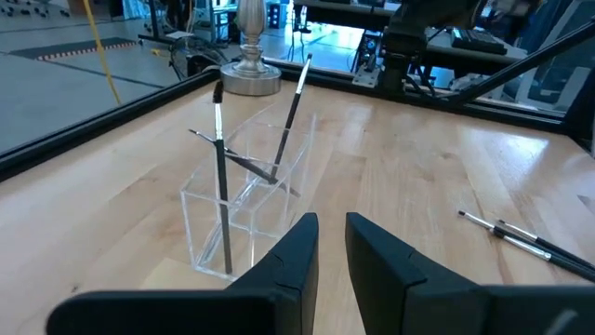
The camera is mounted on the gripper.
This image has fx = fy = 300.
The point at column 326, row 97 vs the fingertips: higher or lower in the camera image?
higher
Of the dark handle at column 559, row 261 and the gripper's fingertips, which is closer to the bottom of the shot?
the dark handle at column 559, row 261
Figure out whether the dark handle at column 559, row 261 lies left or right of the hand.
right
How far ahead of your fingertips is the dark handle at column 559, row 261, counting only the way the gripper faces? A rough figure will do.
around 14 cm
